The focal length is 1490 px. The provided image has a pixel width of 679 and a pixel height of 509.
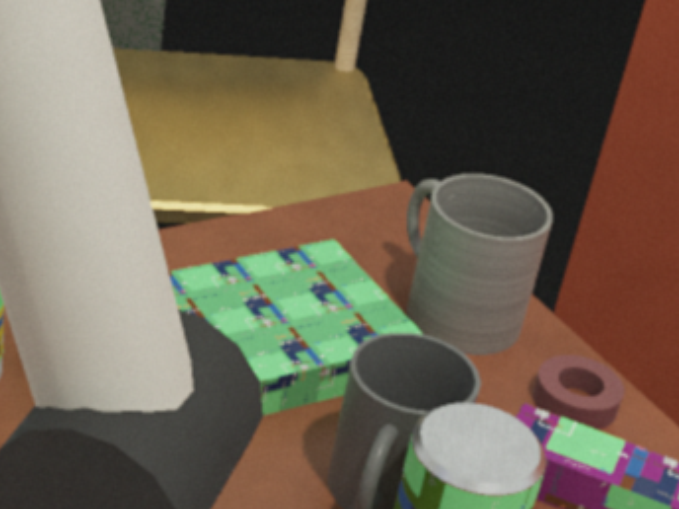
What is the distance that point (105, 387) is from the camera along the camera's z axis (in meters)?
0.68

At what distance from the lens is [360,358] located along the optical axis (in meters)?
0.90

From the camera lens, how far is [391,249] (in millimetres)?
1169

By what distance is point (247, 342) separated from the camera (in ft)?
3.24

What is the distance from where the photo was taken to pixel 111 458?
675 mm

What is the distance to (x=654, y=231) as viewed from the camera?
4.465ft

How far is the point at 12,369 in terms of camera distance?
0.97m

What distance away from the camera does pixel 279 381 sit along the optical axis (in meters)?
0.97

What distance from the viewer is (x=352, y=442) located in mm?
890
